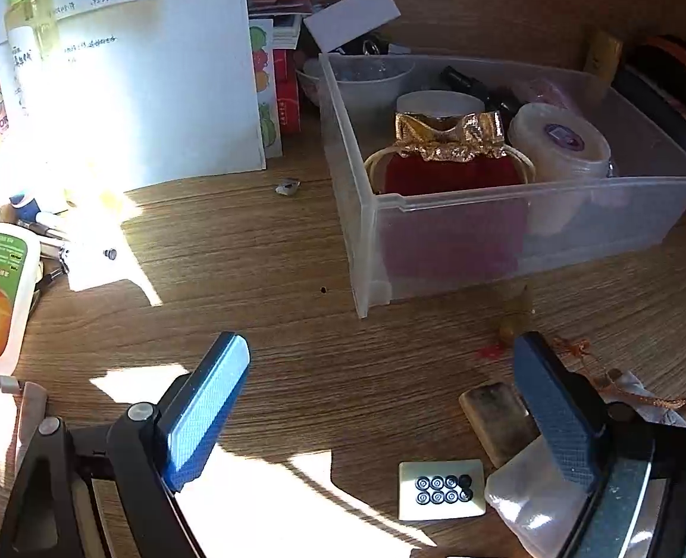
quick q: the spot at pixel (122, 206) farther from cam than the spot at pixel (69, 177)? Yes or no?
Yes
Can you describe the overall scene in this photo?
A gripper with two blue-padded jaws reaches over a cluttered wooden surface lit by patches of bright sunlight. A translucent plastic bin holding various small items sits towards the back, with papers standing to its left. A small tile with dark circles and a clear plastic bag lie near the right-hand jaw.
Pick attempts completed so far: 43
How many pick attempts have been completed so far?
So far, 43 pick attempts have been completed.
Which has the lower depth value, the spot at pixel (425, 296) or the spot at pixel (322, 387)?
The spot at pixel (322, 387)
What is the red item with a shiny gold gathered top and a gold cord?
A drawstring pouch
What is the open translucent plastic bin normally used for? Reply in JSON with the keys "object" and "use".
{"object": "plastic bin", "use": "storing and organizing small items"}
